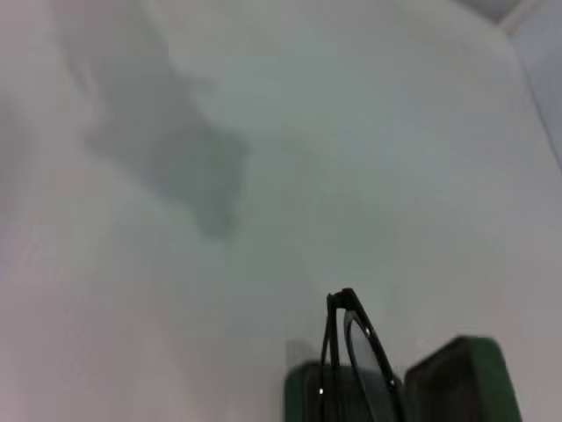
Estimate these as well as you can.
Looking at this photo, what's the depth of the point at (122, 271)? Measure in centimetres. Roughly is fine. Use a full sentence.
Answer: In this image, the depth of the point at (122, 271) is roughly 26 centimetres.
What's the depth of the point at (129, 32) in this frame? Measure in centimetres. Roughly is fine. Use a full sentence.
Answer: The estimated depth of the point at (129, 32) from the camera is 36 centimetres.
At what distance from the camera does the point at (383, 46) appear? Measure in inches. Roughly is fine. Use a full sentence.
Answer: The point at (383, 46) sits 22 inches from the camera.
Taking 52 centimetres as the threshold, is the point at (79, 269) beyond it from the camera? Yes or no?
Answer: no
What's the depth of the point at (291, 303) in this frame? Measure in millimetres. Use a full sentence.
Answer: The point at (291, 303) lies at roughly 310 millimetres from the camera.
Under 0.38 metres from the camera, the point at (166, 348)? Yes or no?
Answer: yes
